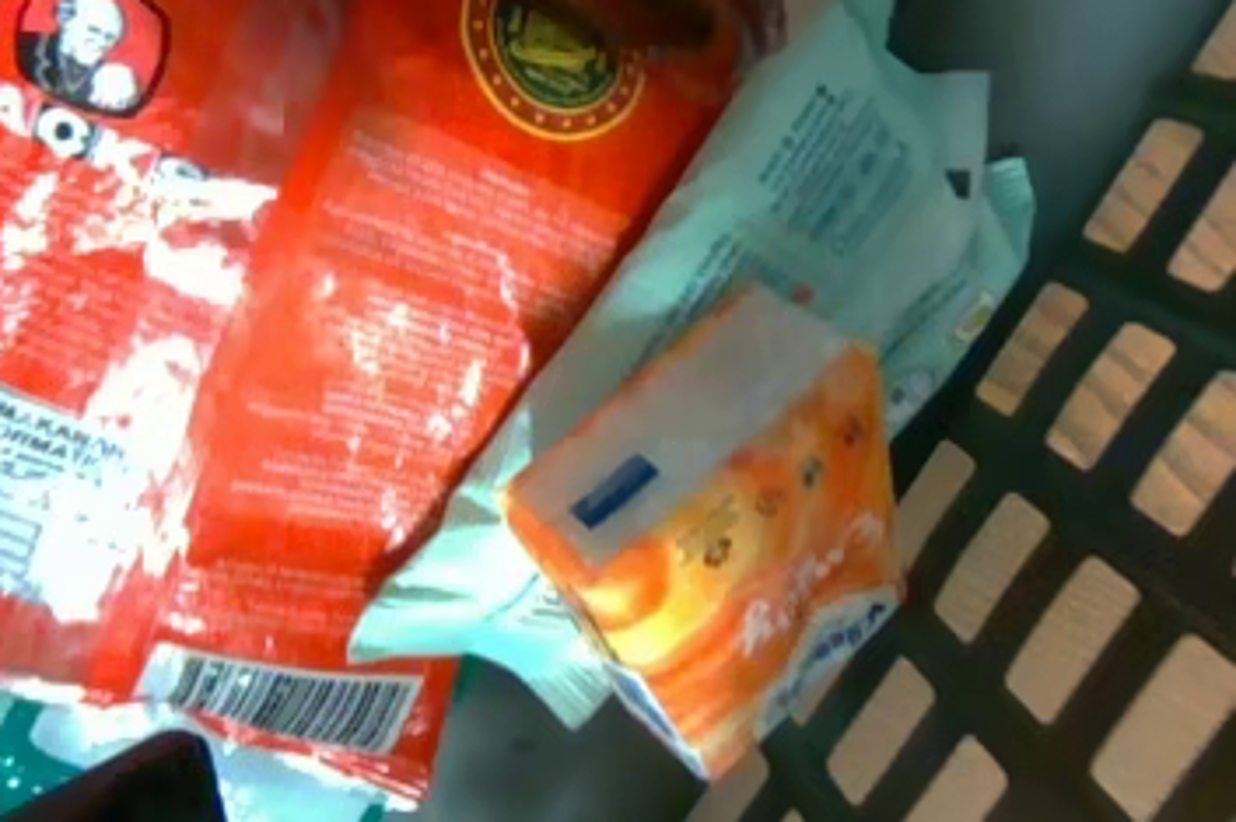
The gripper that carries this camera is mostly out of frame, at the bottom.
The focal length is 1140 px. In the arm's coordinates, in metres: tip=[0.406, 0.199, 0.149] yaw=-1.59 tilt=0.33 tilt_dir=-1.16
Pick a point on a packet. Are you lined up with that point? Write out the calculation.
Packet: at (705, 512)
Where the gripper would land: (607, 538)
Gap right in the image ≈ 0.013 m
Gap up in the image ≈ 0.001 m
Image right, in the arm's axes = (cos(yaw), sin(yaw)) = (cos(-1.59), sin(-1.59)) = (-0.019, -1.000)
Image up, in the arm's axes = (-sin(yaw), cos(yaw)) = (1.000, -0.019)
Move = gap right * image right + gap up * image up = 0.013 * (-0.019, -1.000) + 0.001 * (1.000, -0.019) = (0.001, -0.013) m
Goal = tip + move = (0.406, 0.199) + (0.001, -0.013) = (0.407, 0.186) m
Distance to move = sqrt(0.001^2 + (-0.013)^2) = 0.013 m
Lined up (within 0.02 m)? 0.013 < 0.02, so yes
